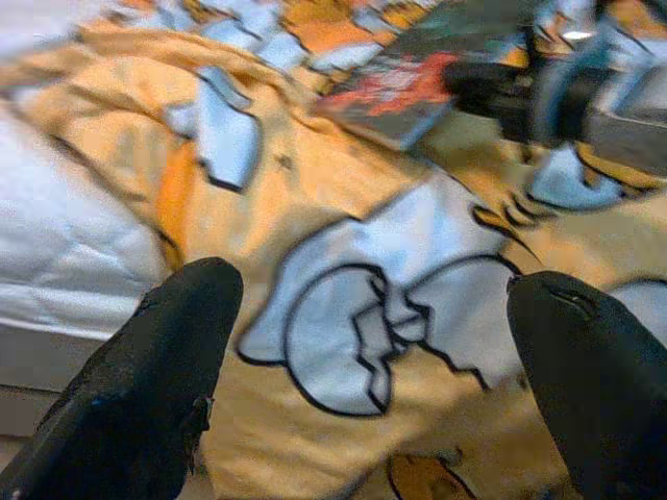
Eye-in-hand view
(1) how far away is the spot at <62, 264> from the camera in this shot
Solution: 0.417 m.
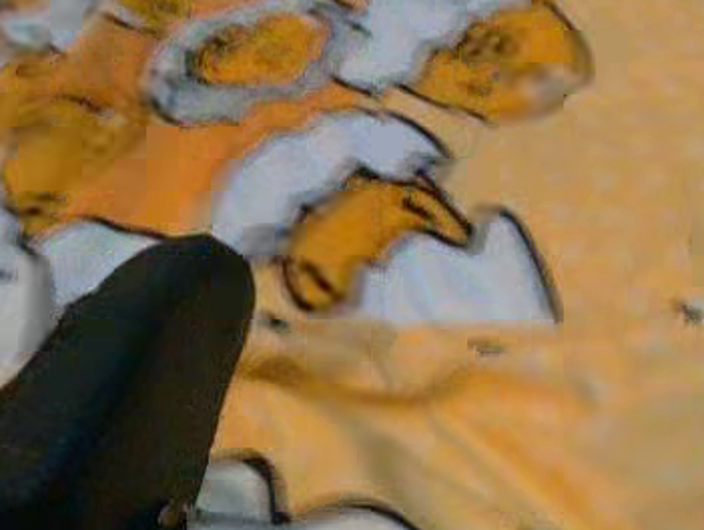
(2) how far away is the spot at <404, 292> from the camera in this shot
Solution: 0.386 m.
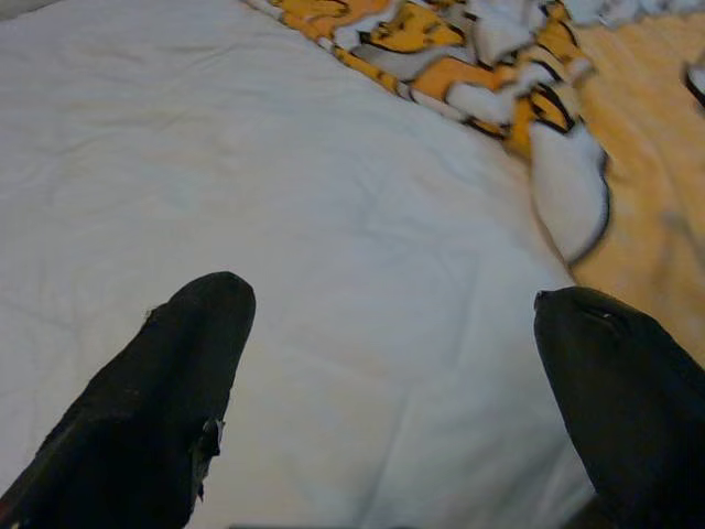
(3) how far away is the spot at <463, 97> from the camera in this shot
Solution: 0.427 m.
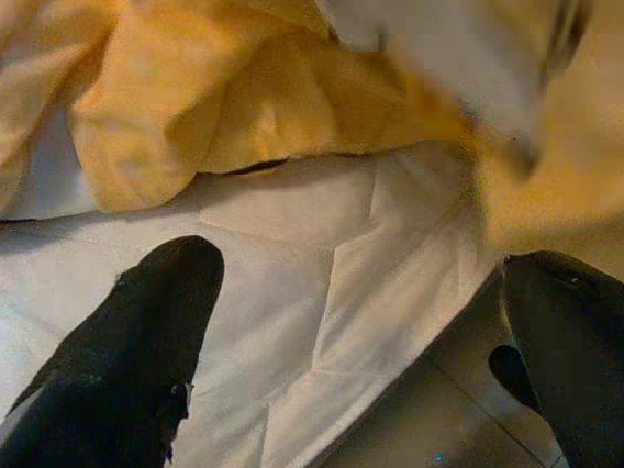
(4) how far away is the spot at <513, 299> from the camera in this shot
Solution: 0.099 m.
